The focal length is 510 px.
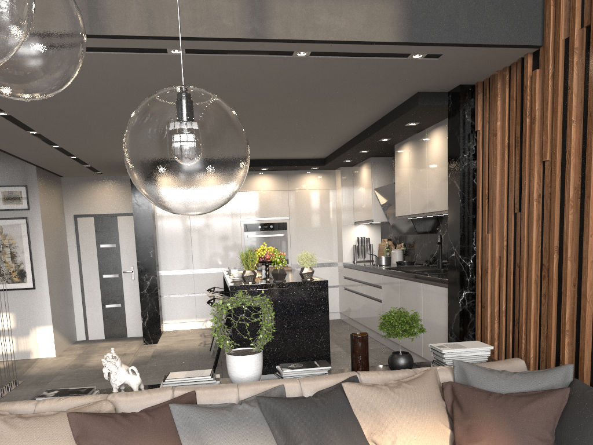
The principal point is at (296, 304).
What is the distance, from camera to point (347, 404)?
2462 millimetres

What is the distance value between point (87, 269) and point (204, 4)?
6.35 metres

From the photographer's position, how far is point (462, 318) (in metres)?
4.07

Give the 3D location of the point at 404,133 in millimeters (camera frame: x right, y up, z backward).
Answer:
(1090, 1730, -5115)

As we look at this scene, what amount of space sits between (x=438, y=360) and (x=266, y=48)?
84.4 inches

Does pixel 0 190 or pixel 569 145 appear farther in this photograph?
pixel 0 190

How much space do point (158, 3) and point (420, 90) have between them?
2.11 m

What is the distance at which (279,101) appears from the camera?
4106 millimetres

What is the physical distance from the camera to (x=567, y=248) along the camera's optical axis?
2.94m

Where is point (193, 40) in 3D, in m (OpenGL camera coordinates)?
(-0.57, 1.45, -2.79)

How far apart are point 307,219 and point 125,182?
307 cm

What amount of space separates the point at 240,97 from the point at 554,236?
2.48 metres

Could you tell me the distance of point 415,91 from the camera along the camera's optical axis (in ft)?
13.0

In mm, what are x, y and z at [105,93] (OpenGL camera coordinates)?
(-1396, 1542, -3697)

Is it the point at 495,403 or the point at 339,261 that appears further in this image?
the point at 339,261

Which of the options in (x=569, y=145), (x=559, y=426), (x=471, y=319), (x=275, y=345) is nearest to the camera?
(x=559, y=426)

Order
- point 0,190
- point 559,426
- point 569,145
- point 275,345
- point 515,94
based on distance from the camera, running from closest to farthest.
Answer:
point 559,426 → point 569,145 → point 515,94 → point 275,345 → point 0,190

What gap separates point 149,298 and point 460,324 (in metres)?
4.59

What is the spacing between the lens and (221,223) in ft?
24.7

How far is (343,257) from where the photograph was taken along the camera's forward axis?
299 inches

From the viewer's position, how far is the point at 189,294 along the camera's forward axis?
24.8ft

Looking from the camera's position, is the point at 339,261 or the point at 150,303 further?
the point at 339,261

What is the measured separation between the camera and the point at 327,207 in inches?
305
